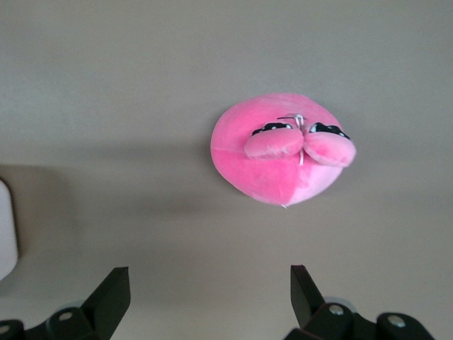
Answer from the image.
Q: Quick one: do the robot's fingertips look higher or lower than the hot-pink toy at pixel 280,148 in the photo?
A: Lower.
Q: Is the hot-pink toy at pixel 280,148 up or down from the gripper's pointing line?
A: Up.
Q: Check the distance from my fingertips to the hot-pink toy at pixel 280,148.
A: 5.6 inches.
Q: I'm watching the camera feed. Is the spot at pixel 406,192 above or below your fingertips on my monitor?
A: Above.
